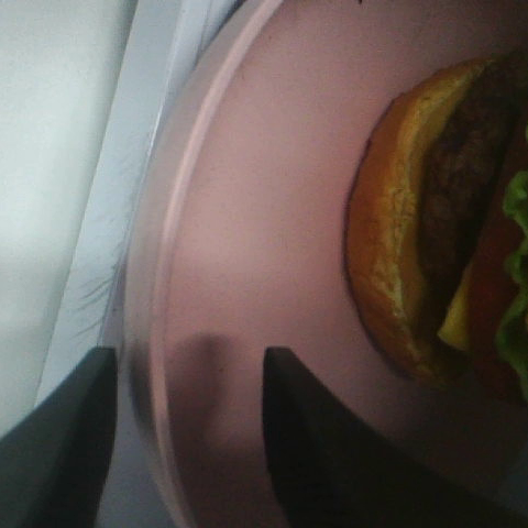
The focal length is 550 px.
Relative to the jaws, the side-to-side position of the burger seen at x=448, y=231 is 7.2 cm to the right.
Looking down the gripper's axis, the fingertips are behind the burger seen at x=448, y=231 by 4.2 cm.
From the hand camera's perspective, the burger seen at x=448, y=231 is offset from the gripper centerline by 2.0 cm up.
